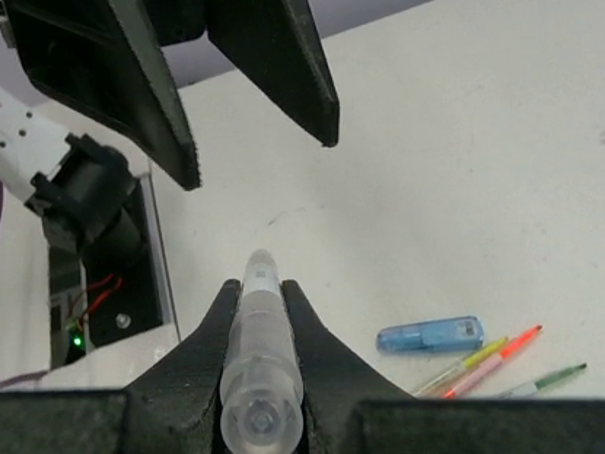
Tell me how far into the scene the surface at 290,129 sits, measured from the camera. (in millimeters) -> 665 mm
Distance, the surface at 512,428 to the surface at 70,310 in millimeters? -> 584 mm
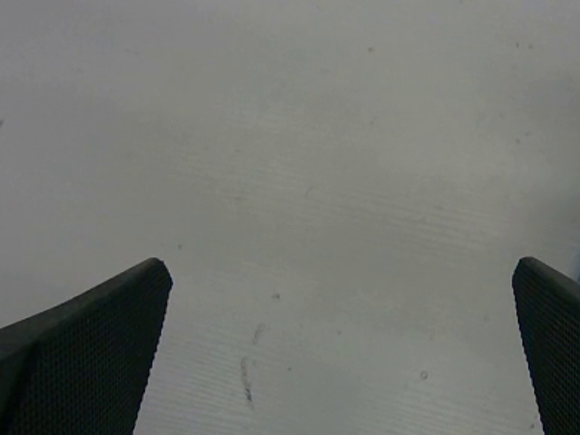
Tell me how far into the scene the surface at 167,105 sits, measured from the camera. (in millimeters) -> 348 mm
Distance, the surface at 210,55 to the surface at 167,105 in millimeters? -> 39 mm
